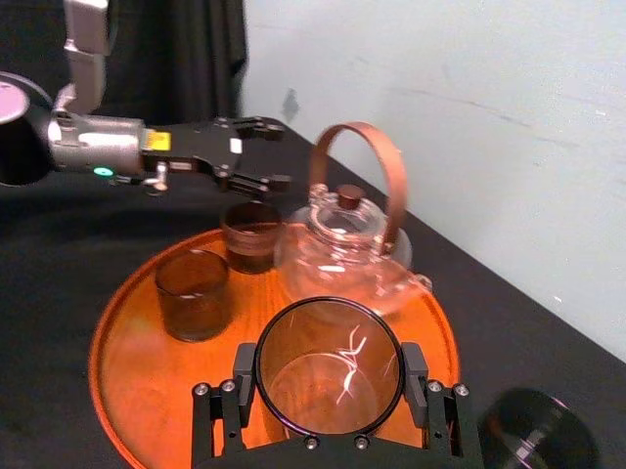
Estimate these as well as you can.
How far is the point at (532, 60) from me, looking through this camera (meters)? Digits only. 0.401
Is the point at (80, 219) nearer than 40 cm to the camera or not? No.
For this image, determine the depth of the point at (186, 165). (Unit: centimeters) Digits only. 40.2
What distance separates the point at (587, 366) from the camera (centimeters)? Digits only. 37.2
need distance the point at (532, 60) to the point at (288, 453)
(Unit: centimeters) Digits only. 44.9
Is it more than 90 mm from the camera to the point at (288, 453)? Yes.
